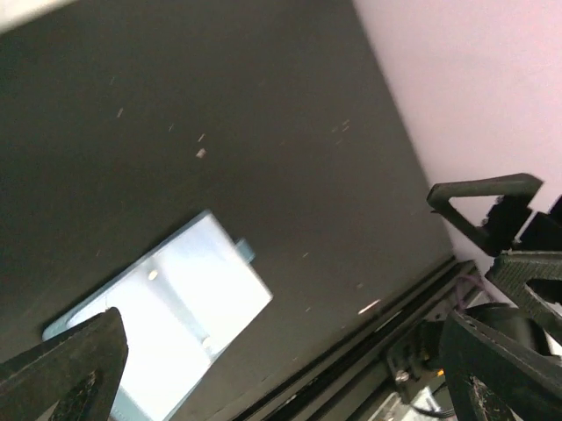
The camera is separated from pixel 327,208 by 0.444 metres.
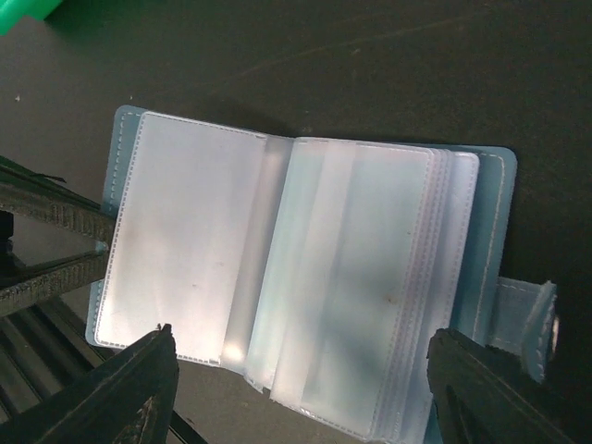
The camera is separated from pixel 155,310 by 0.142 metres.
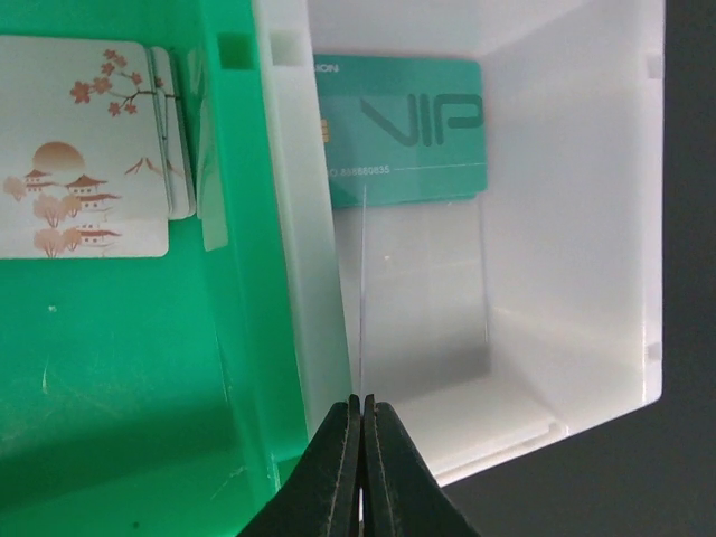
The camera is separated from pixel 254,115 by 0.088 metres.
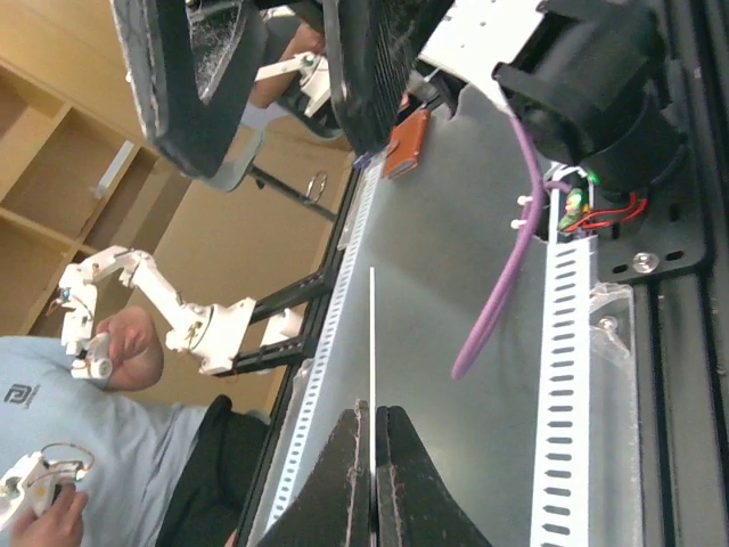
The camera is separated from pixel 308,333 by 0.714 metres.
